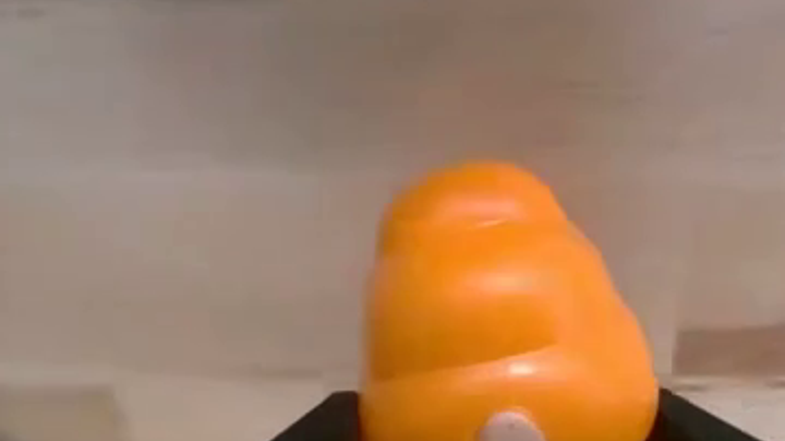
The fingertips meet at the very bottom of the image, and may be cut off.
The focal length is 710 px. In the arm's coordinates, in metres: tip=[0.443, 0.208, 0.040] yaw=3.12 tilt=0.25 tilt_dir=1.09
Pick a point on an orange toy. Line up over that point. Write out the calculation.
Orange toy: pixel (506, 396)
Spot straight below the gripper: (511, 422)
Gap right in the picture ~ 0.000 m
Gap up in the picture ~ 0.019 m
Picture right, in the arm's axes = (cos(yaw), sin(yaw)) = (cos(3.12), sin(3.12)) = (-1.000, 0.022)
Picture up, in the arm's axes = (-sin(yaw), cos(yaw)) = (-0.022, -1.000)
Move = gap right * picture right + gap up * picture up = 0.000 * (-1.000, 0.022) + 0.019 * (-0.022, -1.000) = (0.000, -0.019) m
Goal = tip + move = (0.443, 0.208) + (0.000, -0.019) = (0.443, 0.189) m
Length of the move = sqrt(0.000**2 + (-0.019)**2) = 0.019 m
Already lined up (within 0.02 m)? 0.019 < 0.02, so yes
